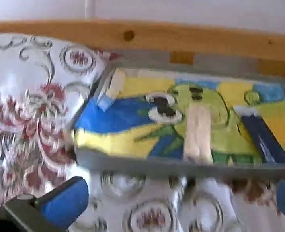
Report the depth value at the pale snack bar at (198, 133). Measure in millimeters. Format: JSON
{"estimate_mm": 396}
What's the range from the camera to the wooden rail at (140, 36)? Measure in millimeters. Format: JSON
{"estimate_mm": 553}
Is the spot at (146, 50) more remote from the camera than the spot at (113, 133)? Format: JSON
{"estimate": true}
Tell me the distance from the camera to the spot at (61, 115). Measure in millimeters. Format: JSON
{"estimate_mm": 403}
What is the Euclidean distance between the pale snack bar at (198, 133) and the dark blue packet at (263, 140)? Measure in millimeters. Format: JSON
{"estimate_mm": 105}
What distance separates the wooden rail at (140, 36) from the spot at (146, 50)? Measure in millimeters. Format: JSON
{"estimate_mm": 30}
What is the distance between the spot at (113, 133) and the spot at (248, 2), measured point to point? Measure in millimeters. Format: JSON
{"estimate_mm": 409}
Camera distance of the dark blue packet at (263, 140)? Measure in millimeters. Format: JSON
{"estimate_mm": 411}
